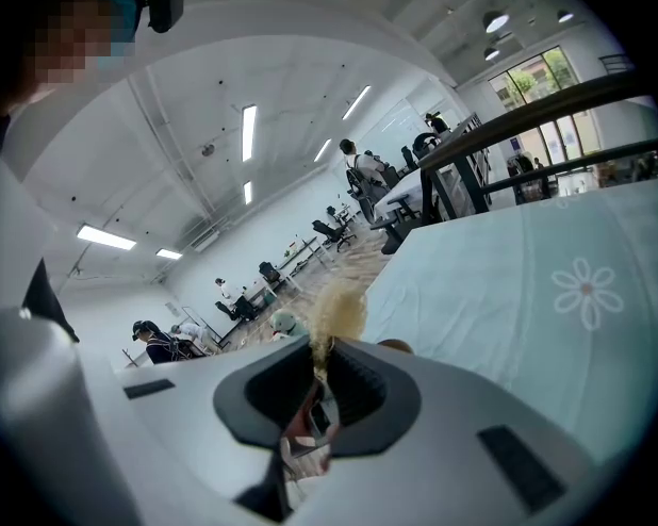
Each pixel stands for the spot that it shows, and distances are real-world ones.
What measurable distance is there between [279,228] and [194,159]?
3284mm

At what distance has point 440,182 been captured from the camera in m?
0.61

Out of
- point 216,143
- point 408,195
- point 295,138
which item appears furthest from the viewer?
point 295,138

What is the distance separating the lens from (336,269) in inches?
127.48

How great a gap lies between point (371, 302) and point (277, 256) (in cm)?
503.4

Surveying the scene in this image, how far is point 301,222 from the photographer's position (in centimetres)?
548.9

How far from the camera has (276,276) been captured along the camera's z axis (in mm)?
5048

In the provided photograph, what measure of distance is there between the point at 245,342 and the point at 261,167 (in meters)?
4.88

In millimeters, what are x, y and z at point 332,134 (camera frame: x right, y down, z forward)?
(160, -4424, 4658)

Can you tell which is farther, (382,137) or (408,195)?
(382,137)

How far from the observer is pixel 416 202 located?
1426 millimetres

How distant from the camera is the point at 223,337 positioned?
14.454 feet

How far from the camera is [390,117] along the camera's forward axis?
339.3 cm

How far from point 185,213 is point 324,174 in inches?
194.81

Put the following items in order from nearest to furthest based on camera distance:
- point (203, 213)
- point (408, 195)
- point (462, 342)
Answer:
point (462, 342), point (408, 195), point (203, 213)

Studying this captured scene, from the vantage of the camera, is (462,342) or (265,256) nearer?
(462,342)

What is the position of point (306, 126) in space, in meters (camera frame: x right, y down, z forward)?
(-0.641, -4.010, 3.818)

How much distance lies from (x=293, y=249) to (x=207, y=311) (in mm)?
3702

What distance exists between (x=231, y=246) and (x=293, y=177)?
127.16 inches

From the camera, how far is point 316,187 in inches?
225.52

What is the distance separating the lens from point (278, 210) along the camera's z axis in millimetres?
5255

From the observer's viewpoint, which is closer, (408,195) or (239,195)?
(408,195)

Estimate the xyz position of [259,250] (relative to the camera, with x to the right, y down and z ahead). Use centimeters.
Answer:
(-229.5, -40.0, 502.4)
